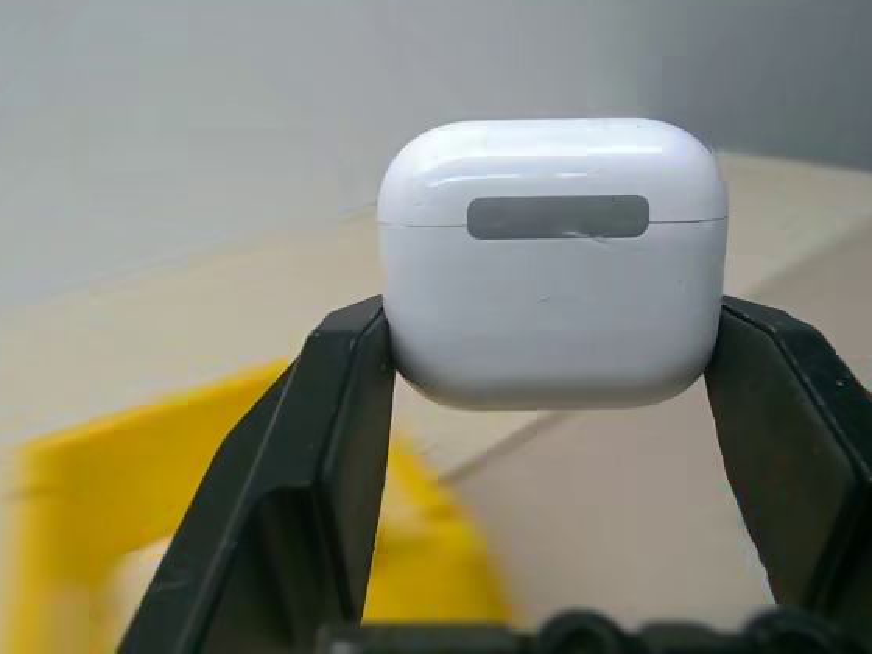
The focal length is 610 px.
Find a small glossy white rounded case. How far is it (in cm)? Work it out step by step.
Position in the image: (555, 248)
Endpoints: (386, 266), (723, 261)
Size in pixels = sqrt((723 - 386)**2 + (266 - 261)**2) = 337 px
Real size ~ 4.7 cm
Distance from the camera = focal length * real size / size in pixels = 610 * 4.7 / 337 = 8.5 cm
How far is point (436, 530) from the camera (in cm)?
17.0
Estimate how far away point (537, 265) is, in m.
0.083
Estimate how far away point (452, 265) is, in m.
0.083
